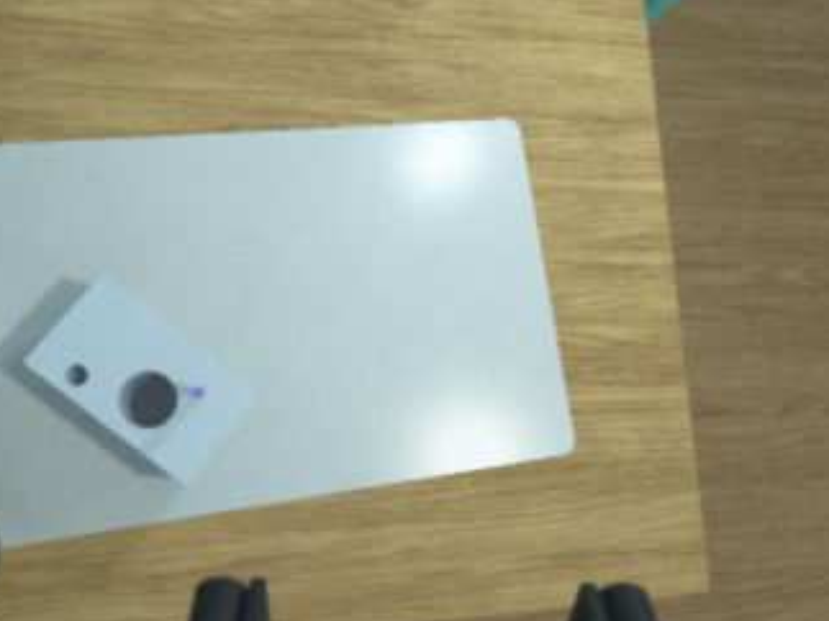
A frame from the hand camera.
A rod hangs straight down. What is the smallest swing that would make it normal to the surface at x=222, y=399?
0 degrees
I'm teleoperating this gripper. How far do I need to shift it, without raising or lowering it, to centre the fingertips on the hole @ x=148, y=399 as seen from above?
7.6cm
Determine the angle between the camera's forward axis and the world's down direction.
19 degrees
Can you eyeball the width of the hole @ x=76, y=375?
1.3cm
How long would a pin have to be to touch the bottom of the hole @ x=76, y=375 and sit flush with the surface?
1.9cm
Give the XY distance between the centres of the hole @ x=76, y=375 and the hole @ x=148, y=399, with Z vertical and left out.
4.5cm
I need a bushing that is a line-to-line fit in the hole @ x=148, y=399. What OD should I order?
3.6cm
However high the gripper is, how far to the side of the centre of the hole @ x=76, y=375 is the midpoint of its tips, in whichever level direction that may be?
12.1cm
